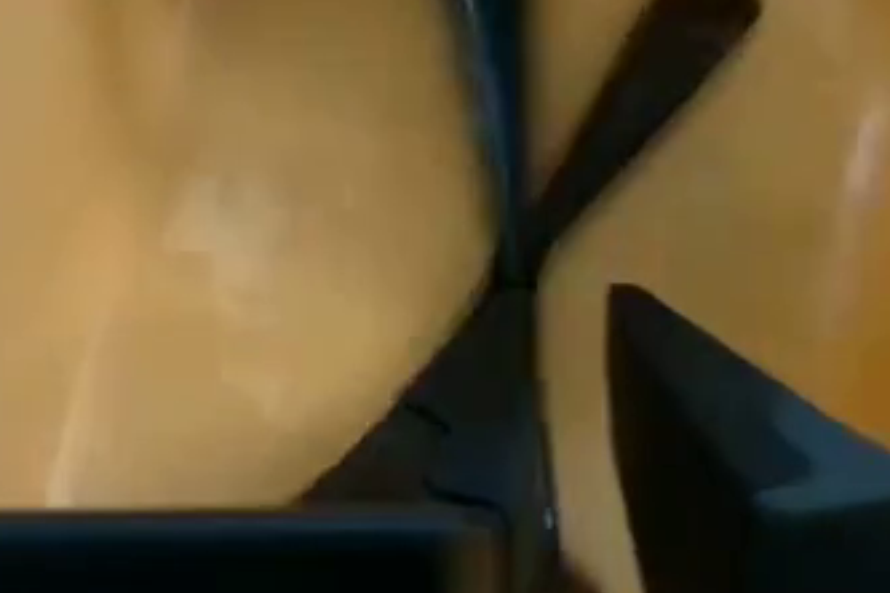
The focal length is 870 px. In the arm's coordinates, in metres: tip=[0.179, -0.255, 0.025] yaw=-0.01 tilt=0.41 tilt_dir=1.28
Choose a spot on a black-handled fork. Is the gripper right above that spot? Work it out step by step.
Black-handled fork: pixel (479, 46)
Spot straight below the gripper: (527, 295)
Error right in the image ~ -0.009 m
Error up in the image ~ 0.040 m
Image right, in the arm's axes = (cos(yaw), sin(yaw)) = (cos(-0.01), sin(-0.01)) = (1.000, -0.010)
Image up, in the arm's axes = (-sin(yaw), cos(yaw)) = (0.010, 1.000)
Move = error right * image right + error up * image up = -0.009 * (1.000, -0.010) + 0.040 * (0.010, 1.000) = (-0.009, 0.040) m
Goal = tip + move = (0.179, -0.255) + (-0.009, 0.040) = (0.170, -0.215) m
Distance to move = sqrt((-0.009)**2 + 0.040**2) = 0.041 m
Lined up (within 0.02 m)? 0.041 >= 0.02, so no
